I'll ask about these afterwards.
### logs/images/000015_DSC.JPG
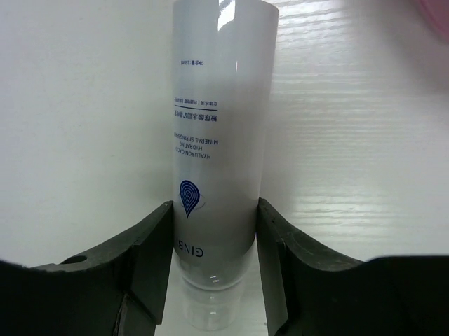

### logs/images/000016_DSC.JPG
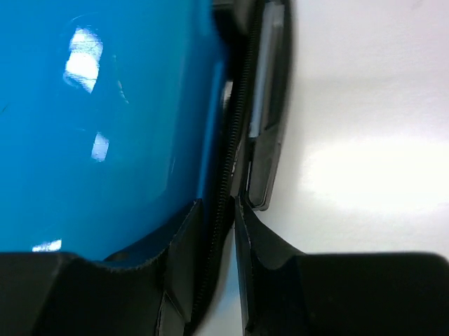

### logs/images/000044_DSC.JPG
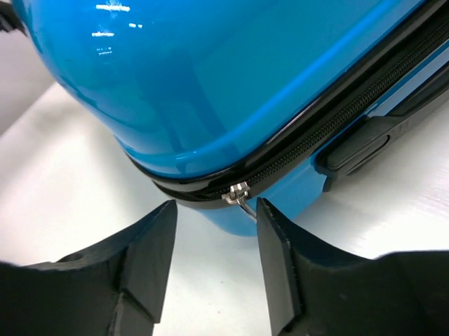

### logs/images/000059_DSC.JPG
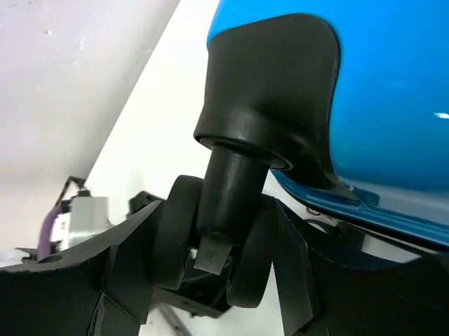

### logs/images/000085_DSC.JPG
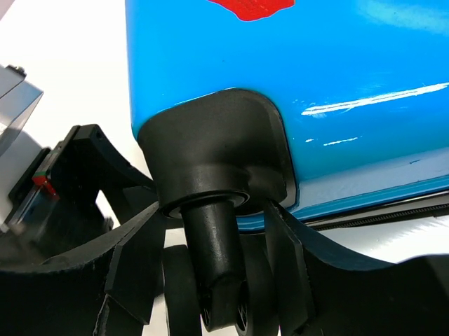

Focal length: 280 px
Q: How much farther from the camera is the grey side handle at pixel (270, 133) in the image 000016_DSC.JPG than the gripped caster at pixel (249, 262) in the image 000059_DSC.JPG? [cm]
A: 5 cm.
